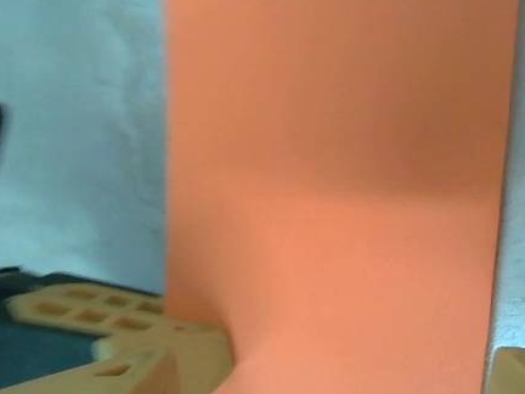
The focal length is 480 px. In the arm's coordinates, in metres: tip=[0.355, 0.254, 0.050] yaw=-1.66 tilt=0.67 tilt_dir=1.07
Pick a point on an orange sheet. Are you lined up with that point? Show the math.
Orange sheet: pixel (340, 38)
Going straight down, the gripper lands at: (418, 306)
Error right in the picture ≈ -0.024 m
Error up in the picture ≈ 0.066 m
Picture right, in the arm's axes = (cos(yaw), sin(yaw)) = (cos(-1.66), sin(-1.66)) = (-0.089, -0.996)
Picture up, in the arm's axes = (-sin(yaw), cos(yaw)) = (0.996, -0.089)
Move = error right × picture right + error up × picture up = -0.024 × (-0.089, -0.996) + 0.066 × (0.996, -0.089) = (0.068, 0.018) m
Target = tip + move = (0.355, 0.254) + (0.068, 0.018) = (0.423, 0.272) m
Distance to move = √(0.068² + 0.018²) = 0.070 m
Lined up (within 0.02 m)? 0.070 ≥ 0.02, so no
